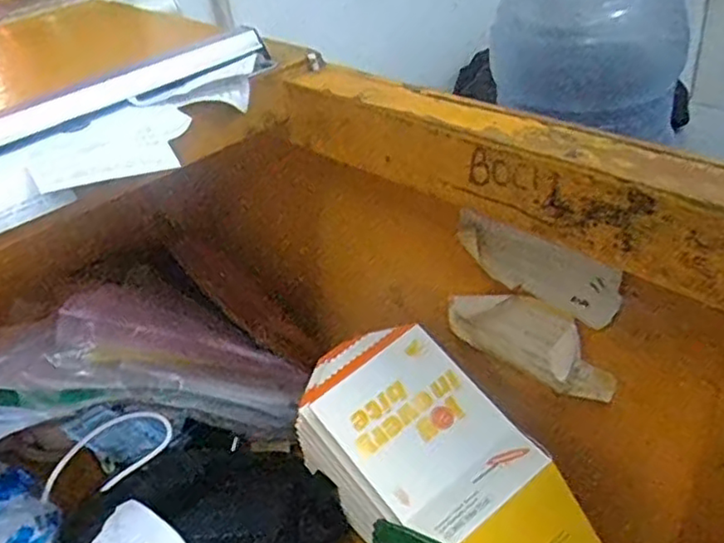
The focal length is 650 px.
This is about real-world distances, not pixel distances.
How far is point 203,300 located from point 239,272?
0.056 m

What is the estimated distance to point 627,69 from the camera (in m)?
0.821

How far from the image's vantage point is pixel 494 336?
49.9 centimetres

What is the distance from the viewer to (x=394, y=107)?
1.334 feet

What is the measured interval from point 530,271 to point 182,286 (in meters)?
0.418

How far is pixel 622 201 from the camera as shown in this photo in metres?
0.313

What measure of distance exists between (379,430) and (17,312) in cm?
45.8

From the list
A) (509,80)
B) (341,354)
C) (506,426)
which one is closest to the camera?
(506,426)

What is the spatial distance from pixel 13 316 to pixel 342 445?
0.442 m

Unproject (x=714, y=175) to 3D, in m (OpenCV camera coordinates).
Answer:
(0.160, -0.044, 0.297)

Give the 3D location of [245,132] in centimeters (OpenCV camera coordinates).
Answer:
(-8.3, -9.8, 46.3)

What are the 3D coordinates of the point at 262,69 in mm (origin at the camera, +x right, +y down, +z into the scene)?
(-72, -146, 472)

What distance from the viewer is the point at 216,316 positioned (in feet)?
2.324

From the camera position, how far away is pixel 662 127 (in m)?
0.916

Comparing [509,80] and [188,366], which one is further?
[509,80]

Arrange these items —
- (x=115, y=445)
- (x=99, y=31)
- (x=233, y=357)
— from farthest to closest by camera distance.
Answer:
(x=99, y=31), (x=233, y=357), (x=115, y=445)

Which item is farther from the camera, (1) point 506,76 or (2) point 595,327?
(1) point 506,76

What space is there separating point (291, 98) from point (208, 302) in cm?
30.7

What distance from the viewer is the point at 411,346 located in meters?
0.508

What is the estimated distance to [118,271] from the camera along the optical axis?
0.722 meters

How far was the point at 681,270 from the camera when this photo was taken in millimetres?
308

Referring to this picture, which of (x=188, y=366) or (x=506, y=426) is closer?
(x=506, y=426)

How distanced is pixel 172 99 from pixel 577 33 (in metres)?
0.566
